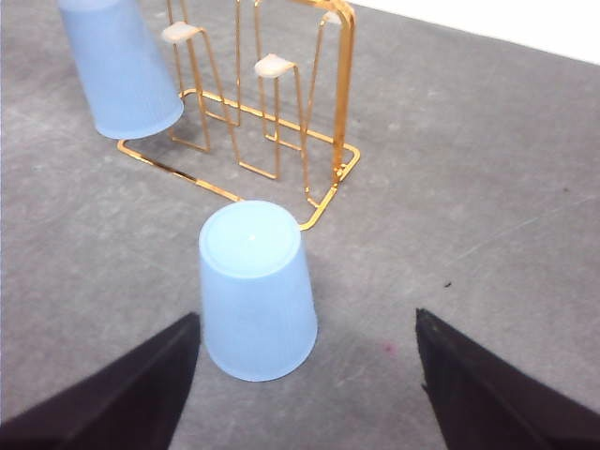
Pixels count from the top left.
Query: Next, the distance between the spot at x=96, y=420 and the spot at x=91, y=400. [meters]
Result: 0.006
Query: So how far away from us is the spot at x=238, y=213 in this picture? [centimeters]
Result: 24.8
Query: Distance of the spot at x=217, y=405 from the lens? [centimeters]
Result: 28.0
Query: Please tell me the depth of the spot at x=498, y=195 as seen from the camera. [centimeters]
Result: 41.3
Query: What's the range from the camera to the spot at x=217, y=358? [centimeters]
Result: 29.0
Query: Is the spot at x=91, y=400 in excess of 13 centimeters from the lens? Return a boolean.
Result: False
